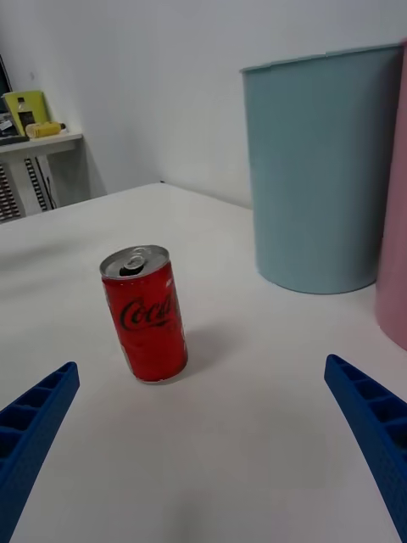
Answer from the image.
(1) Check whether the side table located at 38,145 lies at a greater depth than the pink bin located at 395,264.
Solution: Yes.
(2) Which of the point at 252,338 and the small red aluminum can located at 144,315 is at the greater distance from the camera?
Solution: The point at 252,338.
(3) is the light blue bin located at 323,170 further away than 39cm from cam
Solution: No.
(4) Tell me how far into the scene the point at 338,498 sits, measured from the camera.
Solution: 18.3cm.
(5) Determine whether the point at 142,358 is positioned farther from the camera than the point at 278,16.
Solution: No.
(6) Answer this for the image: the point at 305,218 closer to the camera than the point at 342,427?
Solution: No.
